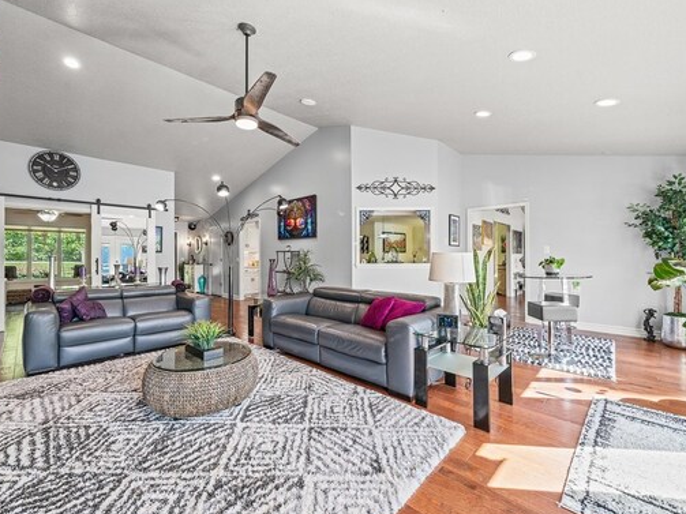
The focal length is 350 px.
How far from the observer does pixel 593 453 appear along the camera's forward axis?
2170 millimetres

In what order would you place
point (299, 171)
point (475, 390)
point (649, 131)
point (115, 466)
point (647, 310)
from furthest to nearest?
point (299, 171)
point (647, 310)
point (649, 131)
point (475, 390)
point (115, 466)

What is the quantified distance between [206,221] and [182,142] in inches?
171

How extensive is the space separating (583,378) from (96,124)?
22.7ft

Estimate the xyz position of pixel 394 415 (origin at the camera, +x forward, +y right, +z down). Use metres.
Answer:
(2.55, 0.36, 1.13)

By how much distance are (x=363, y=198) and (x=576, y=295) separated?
10.7 ft

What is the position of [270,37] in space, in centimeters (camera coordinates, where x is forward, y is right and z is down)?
(308, -65, -195)

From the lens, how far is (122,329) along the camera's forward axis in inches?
148

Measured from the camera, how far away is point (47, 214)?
6.67 meters

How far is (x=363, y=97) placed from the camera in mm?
4256

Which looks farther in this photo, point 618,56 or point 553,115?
point 553,115

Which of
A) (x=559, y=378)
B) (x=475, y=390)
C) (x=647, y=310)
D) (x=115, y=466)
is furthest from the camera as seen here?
(x=647, y=310)

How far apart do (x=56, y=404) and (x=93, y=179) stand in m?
4.68

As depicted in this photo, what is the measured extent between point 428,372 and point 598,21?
2.76 meters

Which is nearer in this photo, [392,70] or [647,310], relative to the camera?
[392,70]

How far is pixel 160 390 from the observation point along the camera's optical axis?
90.6 inches

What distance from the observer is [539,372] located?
11.6 ft

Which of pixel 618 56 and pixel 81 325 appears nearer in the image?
pixel 618 56

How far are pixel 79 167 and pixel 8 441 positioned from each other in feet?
16.9

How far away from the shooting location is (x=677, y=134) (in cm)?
417

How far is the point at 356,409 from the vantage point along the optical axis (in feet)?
8.63

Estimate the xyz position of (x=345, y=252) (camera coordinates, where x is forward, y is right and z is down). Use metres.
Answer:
(5.73, 0.03, -0.07)

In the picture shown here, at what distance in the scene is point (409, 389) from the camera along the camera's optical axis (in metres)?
2.81
